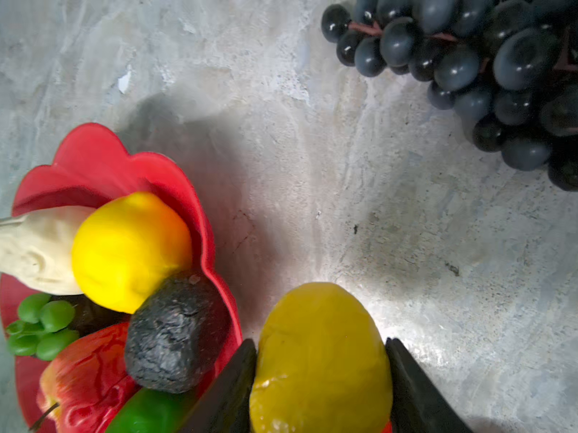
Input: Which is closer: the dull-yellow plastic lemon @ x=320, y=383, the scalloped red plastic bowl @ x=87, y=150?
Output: The dull-yellow plastic lemon.
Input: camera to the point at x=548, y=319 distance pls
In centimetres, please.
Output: About 10.9 cm.
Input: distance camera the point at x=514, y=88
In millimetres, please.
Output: About 82 mm.
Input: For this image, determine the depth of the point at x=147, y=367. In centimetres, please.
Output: About 15.3 cm.
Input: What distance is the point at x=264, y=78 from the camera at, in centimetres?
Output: About 18.0 cm.
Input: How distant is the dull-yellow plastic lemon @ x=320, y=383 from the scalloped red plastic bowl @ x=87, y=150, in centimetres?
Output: About 21.8 cm.
